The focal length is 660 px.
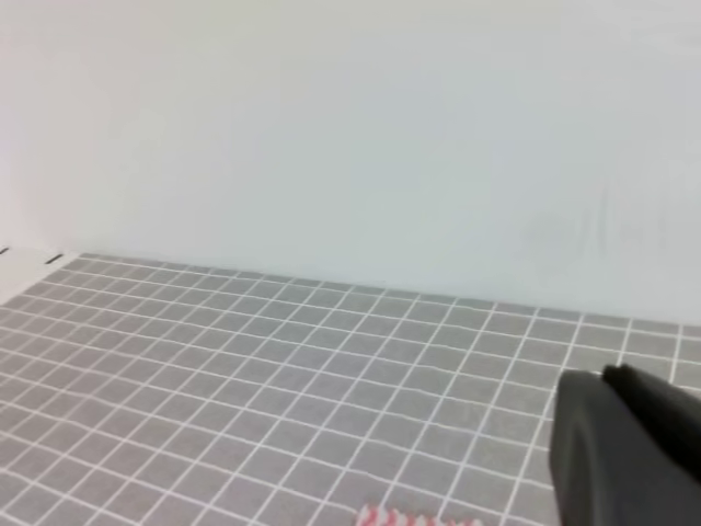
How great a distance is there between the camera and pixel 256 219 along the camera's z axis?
793mm

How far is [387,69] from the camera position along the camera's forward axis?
0.627 m

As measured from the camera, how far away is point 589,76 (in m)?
0.562

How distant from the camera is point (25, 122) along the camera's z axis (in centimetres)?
85.7

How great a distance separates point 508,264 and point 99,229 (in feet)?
1.817

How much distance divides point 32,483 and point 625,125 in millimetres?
594

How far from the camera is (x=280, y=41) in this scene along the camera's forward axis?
25.82 inches

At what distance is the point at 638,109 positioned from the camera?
56.1cm

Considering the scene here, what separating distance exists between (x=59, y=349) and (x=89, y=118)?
0.912 feet

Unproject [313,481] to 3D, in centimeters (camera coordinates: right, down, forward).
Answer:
(-2.0, 16.0, 53.7)

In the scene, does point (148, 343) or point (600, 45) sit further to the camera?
point (148, 343)

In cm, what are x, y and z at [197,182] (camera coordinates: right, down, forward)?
(-16.9, -12.0, 79.9)

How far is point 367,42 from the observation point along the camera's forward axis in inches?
24.45

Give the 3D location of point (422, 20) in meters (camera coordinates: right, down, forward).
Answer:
(0.073, -0.231, 0.591)

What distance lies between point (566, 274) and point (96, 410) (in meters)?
0.483

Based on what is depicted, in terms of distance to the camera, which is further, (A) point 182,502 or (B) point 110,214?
(B) point 110,214

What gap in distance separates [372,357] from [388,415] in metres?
0.091

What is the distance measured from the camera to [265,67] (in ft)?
2.224

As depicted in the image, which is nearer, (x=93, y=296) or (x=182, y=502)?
(x=182, y=502)

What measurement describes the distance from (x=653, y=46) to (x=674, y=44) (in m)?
0.015

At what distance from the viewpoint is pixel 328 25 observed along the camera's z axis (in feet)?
2.062
